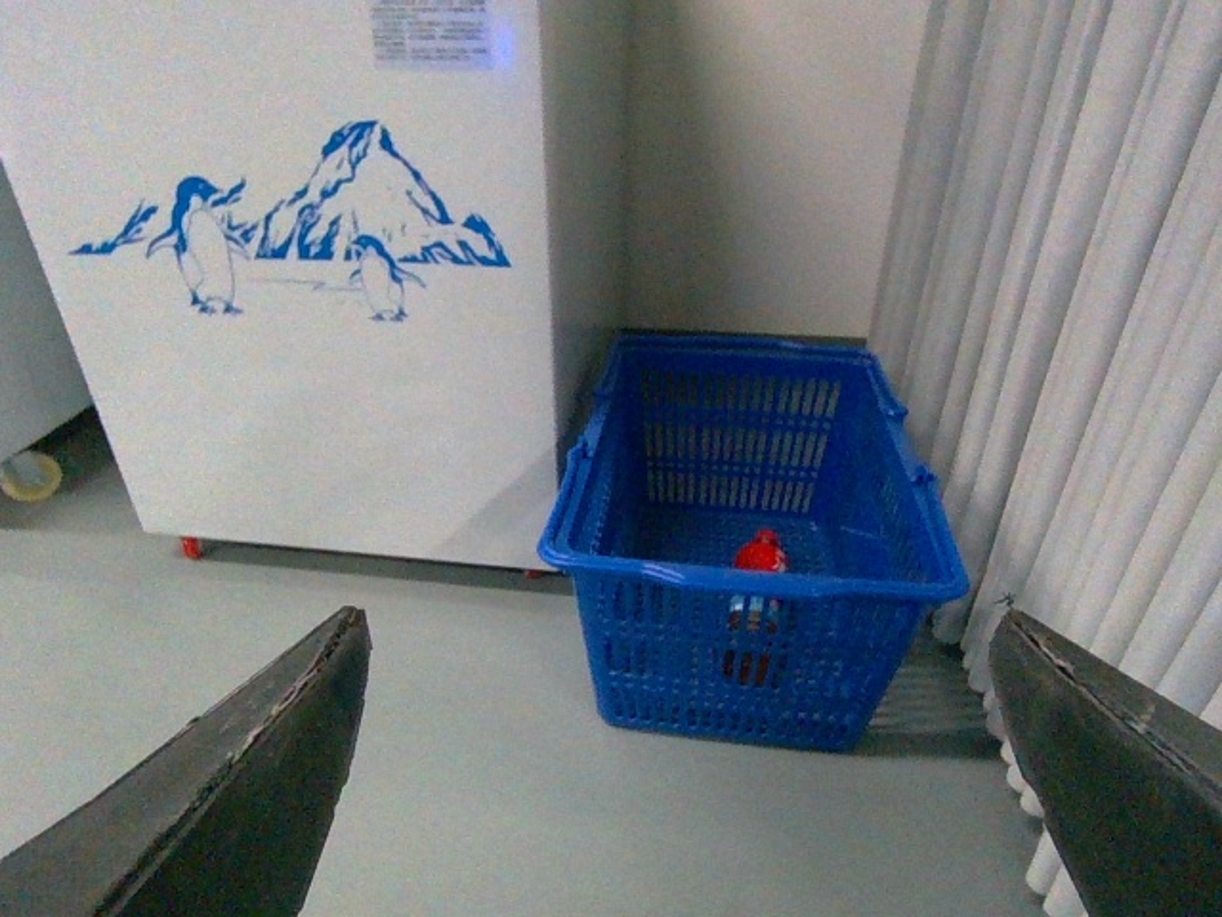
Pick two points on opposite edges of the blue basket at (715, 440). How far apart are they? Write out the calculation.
Physical size ~ 33.2 cm
Edges: (550, 517), (962, 563)
Size in pixels = sqrt((962 - 550)**2 + (563 - 517)**2) = 415 px
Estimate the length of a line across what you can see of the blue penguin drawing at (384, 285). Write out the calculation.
Physical size ~ 6.7 cm
Edges: (350, 251), (404, 305)
Size in pixels = sqrt((404 - 350)**2 + (305 - 251)**2) = 76 px
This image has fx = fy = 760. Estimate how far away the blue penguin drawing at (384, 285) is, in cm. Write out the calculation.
Distance from the camera = focal length * physical size / size in pixels = 760 * 6.7 / 76 = 67.0 cm
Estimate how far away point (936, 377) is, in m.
0.868
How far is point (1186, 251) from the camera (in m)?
0.452
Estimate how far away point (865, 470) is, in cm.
83.5
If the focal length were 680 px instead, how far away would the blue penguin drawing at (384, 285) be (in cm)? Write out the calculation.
Distance from the camera = focal length * physical size / size in pixels = 680 * 6.7 / 76 = 59.9 cm
